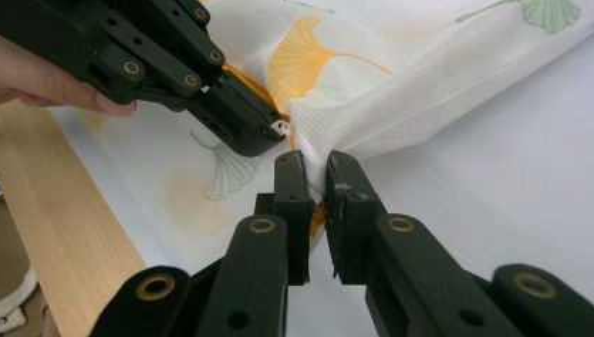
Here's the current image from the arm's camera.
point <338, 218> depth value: 8.2 centimeters
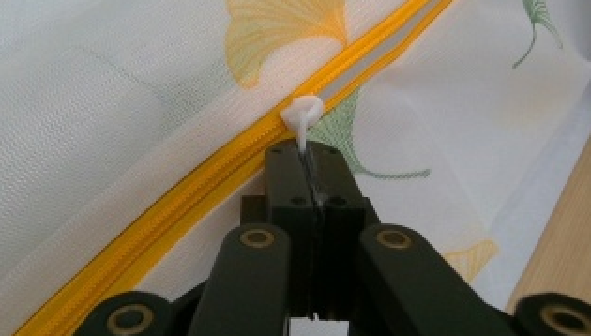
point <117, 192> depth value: 9.4 centimeters
